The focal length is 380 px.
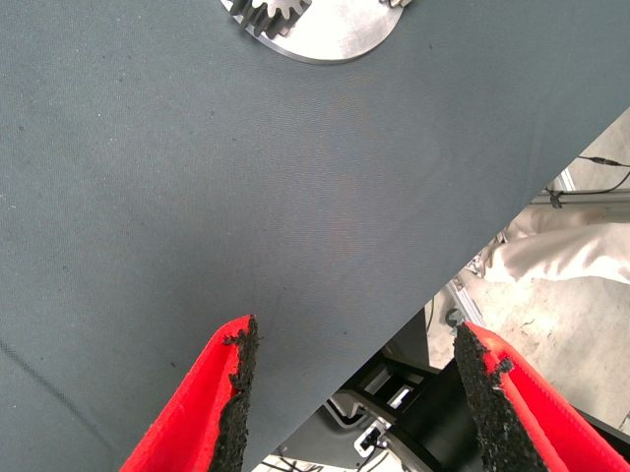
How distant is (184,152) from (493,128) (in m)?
0.232

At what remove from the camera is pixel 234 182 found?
8.59 inches

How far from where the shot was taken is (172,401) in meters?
0.066

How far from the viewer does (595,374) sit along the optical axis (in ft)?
5.483

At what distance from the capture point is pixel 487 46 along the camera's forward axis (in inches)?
11.46

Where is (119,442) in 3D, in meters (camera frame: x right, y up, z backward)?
(-0.107, -0.108, -0.200)

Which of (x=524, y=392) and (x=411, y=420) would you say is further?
(x=411, y=420)

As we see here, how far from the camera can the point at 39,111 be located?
178mm

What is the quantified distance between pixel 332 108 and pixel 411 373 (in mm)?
549

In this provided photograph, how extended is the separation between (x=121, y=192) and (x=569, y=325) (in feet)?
5.975

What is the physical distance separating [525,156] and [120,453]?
13.70 inches

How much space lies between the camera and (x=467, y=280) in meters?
1.320

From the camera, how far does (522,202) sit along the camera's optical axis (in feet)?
1.029

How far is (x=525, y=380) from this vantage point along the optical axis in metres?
0.073

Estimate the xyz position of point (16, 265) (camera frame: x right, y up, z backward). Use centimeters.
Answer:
(-14.3, -1.2, -17.7)

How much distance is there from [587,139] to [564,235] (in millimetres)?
841

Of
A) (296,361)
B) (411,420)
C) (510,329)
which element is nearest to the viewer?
(296,361)

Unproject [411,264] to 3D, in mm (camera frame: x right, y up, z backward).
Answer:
(64, -17, -273)

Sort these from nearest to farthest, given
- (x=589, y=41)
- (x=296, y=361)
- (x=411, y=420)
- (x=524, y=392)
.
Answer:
(x=524, y=392) < (x=296, y=361) < (x=589, y=41) < (x=411, y=420)

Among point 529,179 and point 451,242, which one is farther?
point 529,179

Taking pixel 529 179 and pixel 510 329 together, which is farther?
pixel 510 329

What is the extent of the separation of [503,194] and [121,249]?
10.82 inches

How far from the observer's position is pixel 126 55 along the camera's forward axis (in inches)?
7.52
